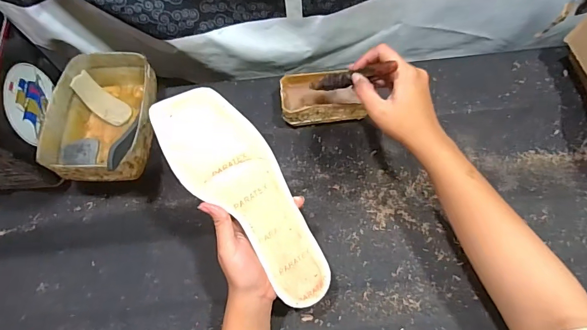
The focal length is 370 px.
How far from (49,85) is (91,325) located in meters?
0.318

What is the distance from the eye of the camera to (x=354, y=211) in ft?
1.637

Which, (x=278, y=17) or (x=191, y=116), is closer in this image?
(x=191, y=116)

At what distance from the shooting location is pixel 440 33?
0.819 m

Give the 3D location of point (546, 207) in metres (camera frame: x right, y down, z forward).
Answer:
(0.325, 0.054, 0.476)

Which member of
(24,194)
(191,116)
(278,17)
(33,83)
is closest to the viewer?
(191,116)

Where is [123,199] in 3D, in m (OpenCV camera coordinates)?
(-0.249, 0.051, 0.543)

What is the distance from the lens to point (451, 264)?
0.453 metres

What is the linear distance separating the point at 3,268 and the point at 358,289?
1.506ft

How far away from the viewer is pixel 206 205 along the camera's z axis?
359 millimetres

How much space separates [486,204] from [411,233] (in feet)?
0.419

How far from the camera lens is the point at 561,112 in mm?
542

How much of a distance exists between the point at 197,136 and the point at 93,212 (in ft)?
0.921

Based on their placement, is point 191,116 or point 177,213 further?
point 177,213

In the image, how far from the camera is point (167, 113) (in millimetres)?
354

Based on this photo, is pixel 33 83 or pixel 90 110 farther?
pixel 90 110

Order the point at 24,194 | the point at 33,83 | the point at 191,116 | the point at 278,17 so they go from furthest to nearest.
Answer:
the point at 278,17, the point at 24,194, the point at 33,83, the point at 191,116

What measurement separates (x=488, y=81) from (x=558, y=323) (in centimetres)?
36.0

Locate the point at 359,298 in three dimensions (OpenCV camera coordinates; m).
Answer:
(0.079, 0.160, 0.445)

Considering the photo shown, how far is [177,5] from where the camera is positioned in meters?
0.634

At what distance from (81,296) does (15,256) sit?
124 millimetres

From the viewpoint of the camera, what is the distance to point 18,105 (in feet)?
1.457

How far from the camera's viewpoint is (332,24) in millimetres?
715
